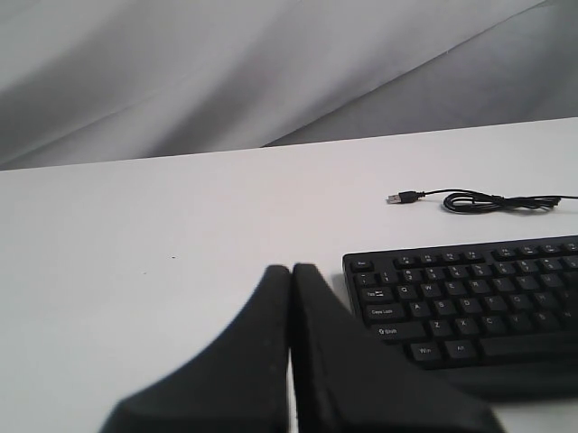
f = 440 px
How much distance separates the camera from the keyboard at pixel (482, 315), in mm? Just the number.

345

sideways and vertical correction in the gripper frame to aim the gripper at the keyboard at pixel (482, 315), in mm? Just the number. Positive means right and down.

(149, 135)

